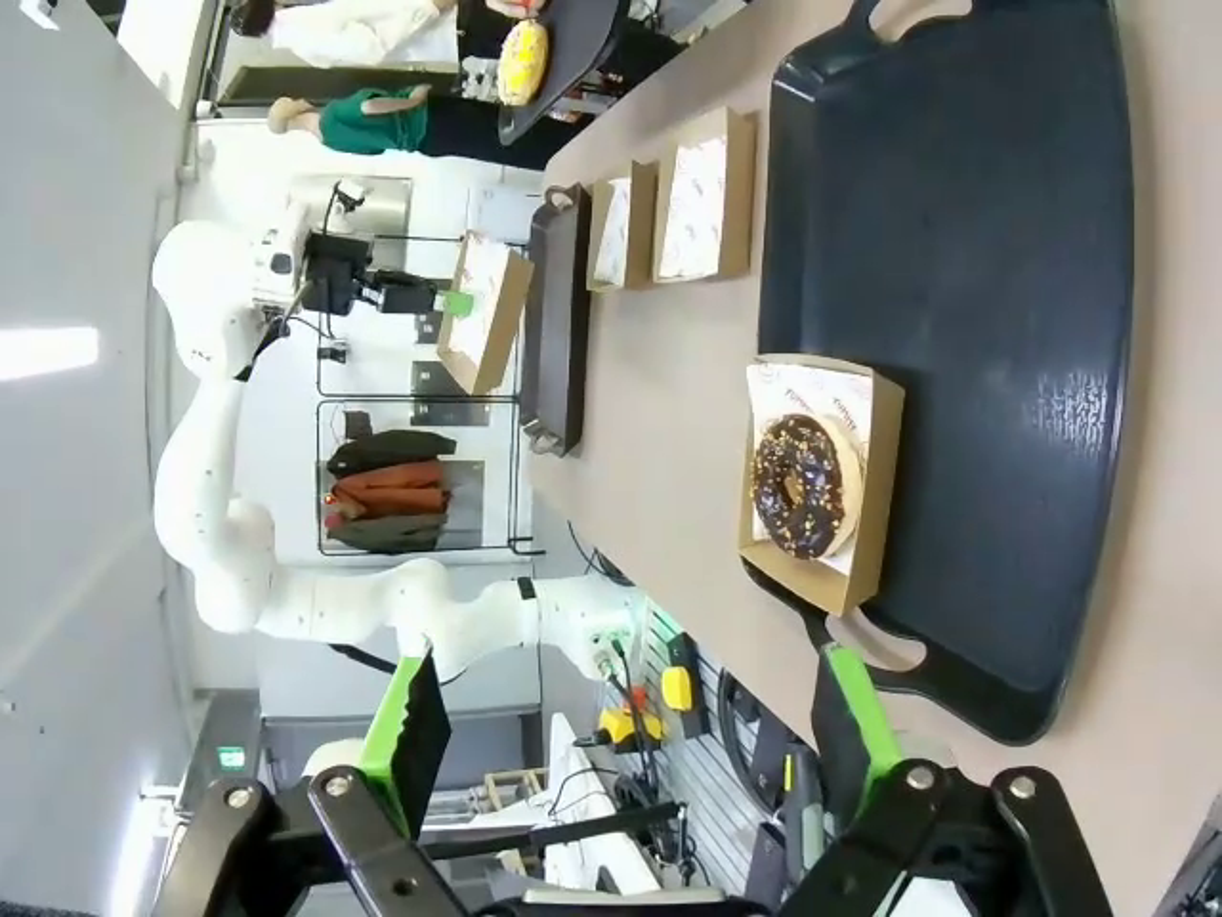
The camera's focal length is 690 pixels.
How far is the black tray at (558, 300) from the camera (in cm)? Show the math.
Actual size ≈ 40.6 cm
Edge pixels: (552, 453), (560, 188)
Size in pixels = √((560 - 552)² + (453 - 188)²) = 265 px
Distance from the camera = focal length · actual size / size in pixels = 690 · 40.6 / 265 = 105.7 cm
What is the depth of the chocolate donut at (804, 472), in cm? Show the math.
Actual size ≈ 8.8 cm
Edge pixels: (805, 417), (805, 558)
Size in pixels = 558 - 417 = 141 px
Distance from the camera = focal length · actual size / size in pixels = 690 · 8.8 / 141 = 43.1 cm
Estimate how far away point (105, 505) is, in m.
2.647
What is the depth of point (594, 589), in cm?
114.6
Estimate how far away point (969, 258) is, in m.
0.322
